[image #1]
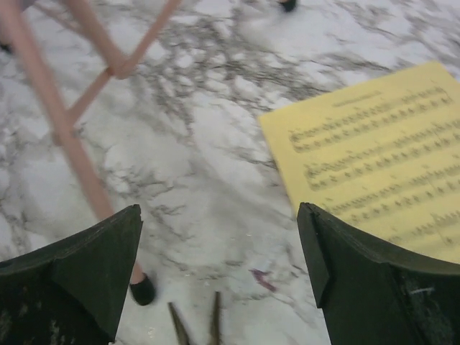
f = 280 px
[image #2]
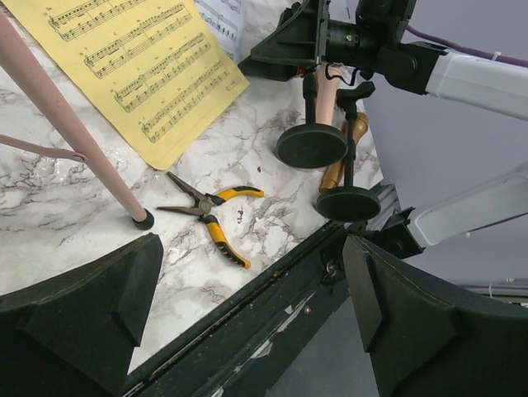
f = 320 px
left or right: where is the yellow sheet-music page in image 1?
right

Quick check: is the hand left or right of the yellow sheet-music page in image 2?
right

